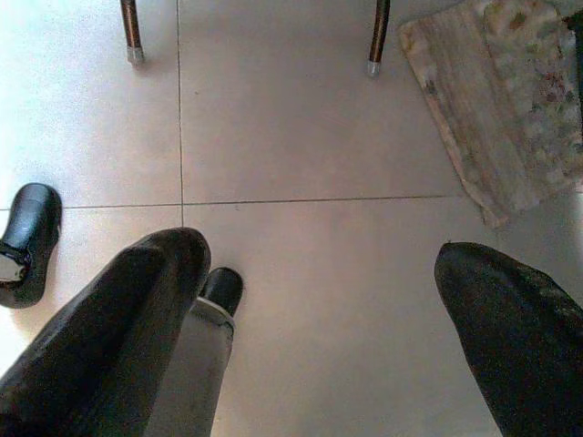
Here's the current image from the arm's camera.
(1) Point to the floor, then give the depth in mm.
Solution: 301,118, 646 mm
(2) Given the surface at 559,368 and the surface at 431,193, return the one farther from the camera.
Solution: surface at 431,193
